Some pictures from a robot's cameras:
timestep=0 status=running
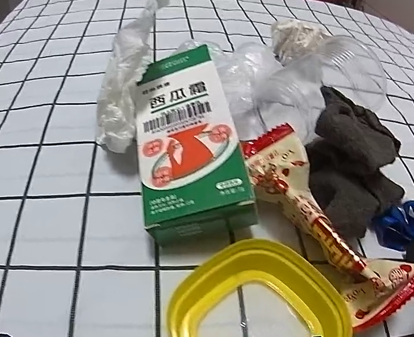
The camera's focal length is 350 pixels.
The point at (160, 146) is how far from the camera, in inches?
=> 6.8
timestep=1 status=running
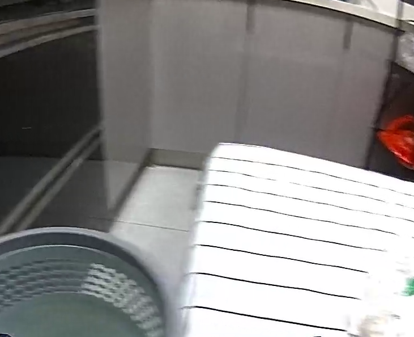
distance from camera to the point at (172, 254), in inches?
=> 39.5
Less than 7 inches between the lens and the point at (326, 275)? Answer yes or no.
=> no
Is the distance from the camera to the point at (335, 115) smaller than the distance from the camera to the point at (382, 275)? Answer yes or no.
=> no
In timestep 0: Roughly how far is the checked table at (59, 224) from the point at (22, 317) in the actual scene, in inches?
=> 2.2
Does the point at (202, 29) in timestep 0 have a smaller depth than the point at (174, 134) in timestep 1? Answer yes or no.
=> yes
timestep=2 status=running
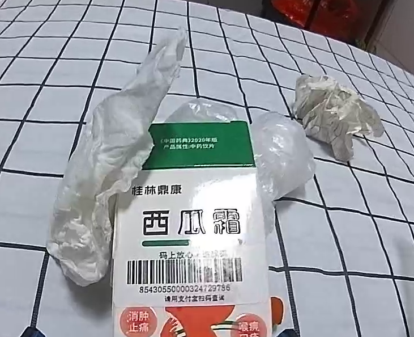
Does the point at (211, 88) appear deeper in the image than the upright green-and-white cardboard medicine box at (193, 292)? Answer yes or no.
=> yes
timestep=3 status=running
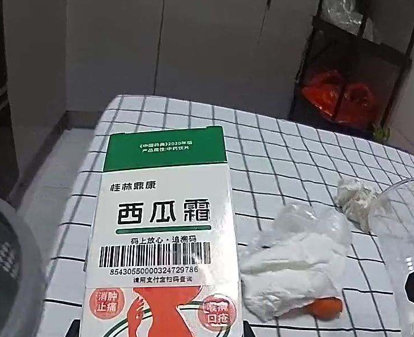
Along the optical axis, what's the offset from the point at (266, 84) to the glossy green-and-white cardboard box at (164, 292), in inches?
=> -47.9
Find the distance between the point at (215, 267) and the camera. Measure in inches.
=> 4.1
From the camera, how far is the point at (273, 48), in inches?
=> 48.7
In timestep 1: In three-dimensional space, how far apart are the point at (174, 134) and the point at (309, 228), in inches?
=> 40.2
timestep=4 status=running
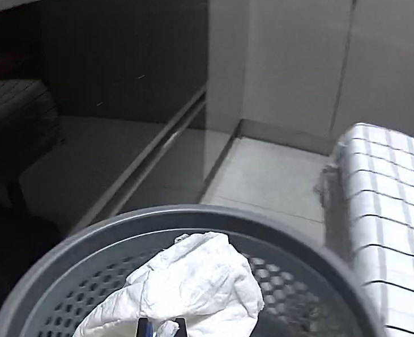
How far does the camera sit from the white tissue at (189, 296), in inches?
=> 4.8
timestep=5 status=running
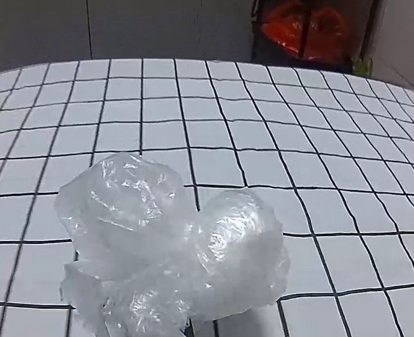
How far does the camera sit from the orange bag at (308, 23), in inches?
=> 29.8
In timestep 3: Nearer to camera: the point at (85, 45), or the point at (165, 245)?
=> point at (165, 245)
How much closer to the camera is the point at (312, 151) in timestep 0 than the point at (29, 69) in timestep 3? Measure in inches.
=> 27.1
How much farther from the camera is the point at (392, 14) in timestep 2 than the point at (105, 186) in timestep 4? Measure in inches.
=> 12.9
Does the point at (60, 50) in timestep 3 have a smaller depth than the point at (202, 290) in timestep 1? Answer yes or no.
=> no
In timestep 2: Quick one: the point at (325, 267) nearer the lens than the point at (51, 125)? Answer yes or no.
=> yes
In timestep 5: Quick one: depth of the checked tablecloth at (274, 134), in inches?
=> 12.7
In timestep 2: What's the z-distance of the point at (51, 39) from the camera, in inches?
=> 11.6
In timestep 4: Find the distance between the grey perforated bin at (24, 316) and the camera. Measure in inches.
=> 7.7
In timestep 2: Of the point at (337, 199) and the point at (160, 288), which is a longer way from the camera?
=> point at (337, 199)
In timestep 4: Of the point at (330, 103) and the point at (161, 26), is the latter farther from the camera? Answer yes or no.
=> no
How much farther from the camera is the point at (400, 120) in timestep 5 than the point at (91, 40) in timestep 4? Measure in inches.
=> 2.9
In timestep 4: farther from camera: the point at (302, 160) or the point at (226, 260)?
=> point at (302, 160)
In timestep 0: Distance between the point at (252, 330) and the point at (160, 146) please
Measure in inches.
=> 3.9
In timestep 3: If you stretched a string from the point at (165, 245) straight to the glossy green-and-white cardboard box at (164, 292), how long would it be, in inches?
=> 0.6
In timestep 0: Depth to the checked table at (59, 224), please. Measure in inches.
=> 6.8
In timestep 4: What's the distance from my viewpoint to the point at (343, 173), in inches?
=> 18.2
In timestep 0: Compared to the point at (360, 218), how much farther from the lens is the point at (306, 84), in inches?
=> 2.5
